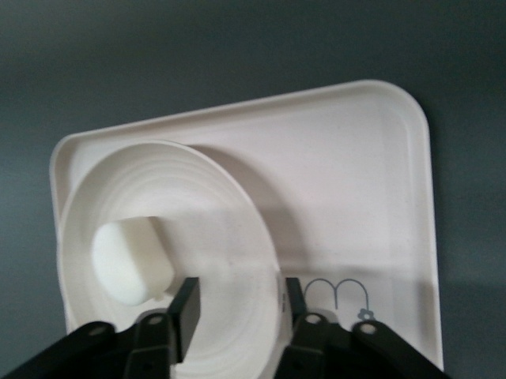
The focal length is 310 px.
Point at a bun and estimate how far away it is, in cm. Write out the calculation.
Position in the image: (130, 264)
Edges: (111, 223), (147, 299)
Apparent size = sqrt((147 - 111)^2 + (299 - 223)^2) = 84 px
True size ≈ 5.7 cm
Depth = focal length * true size / apparent size = 310 * 5.7 / 84 = 21.0 cm
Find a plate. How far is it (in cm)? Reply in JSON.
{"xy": [213, 206], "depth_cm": 21.7}
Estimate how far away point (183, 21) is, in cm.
21.9
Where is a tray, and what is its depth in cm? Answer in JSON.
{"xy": [356, 157], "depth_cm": 18.2}
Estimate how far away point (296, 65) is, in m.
0.19
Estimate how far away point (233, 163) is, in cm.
21.1
